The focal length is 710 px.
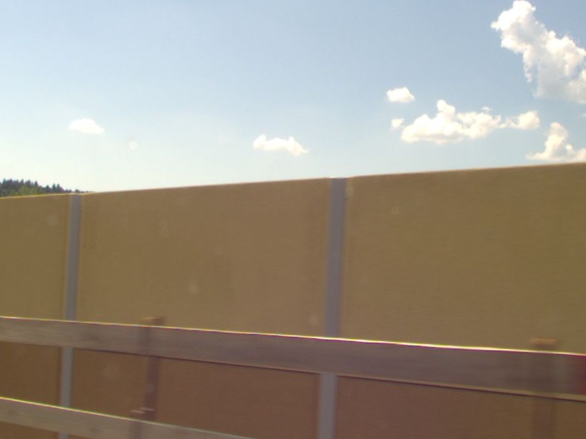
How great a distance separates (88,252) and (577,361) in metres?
7.71

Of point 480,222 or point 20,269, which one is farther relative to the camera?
point 20,269

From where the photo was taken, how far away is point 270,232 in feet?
32.2

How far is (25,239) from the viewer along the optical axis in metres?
12.6

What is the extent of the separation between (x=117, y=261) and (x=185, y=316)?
5.41ft

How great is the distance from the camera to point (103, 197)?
11.6 m

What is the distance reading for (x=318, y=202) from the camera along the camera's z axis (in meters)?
9.43

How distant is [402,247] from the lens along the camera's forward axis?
28.7 feet

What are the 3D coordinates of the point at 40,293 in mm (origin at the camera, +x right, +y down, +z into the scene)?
(-4381, 1227, 12291)

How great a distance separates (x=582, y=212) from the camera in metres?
7.67

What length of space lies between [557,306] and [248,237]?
4.23 meters

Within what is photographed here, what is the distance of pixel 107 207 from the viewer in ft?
37.9

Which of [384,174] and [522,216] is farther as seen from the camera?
[384,174]

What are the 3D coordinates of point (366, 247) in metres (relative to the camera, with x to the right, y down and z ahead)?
(0.93, 0.35, 9.00)

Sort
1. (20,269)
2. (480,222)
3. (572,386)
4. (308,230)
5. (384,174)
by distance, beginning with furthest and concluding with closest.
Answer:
(20,269), (308,230), (384,174), (480,222), (572,386)

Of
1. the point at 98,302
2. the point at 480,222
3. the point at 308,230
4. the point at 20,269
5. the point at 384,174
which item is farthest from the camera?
the point at 20,269

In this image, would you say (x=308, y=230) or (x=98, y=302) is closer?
(x=308, y=230)

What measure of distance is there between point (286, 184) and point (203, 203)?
147cm

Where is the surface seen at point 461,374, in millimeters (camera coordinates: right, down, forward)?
(1966, 1742, 8231)

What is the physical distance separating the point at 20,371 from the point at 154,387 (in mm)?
3157

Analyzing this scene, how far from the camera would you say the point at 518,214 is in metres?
8.02

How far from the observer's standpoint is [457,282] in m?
8.36

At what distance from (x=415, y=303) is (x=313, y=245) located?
1.59m
